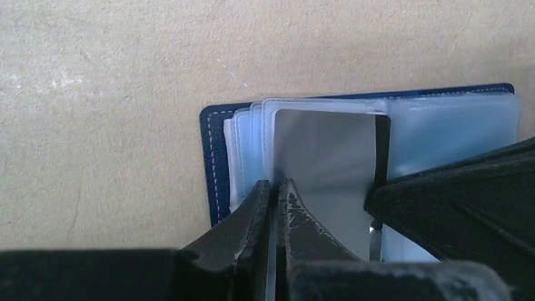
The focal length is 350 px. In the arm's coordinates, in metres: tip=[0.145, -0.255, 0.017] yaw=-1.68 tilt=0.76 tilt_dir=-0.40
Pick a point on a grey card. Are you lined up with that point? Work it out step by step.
Grey card: pixel (331, 152)
Where the gripper would land if lowered straight down: (269, 181)
Gap right in the picture ~ 0.028 m
Gap up in the picture ~ 0.013 m
Picture right, in the arm's axes = (cos(yaw), sin(yaw)) = (cos(-1.68), sin(-1.68)) = (-0.109, -0.994)
Picture up, in the arm's axes = (-sin(yaw), cos(yaw)) = (0.994, -0.109)
Move = gap right * picture right + gap up * picture up = 0.028 * (-0.109, -0.994) + 0.013 * (0.994, -0.109) = (0.010, -0.029) m
New position = tip + move = (0.145, -0.255) + (0.010, -0.029) = (0.155, -0.284) m
Length of the move = sqrt(0.010**2 + (-0.029)**2) = 0.031 m
Lined up (within 0.02 m)? 0.031 >= 0.02, so no
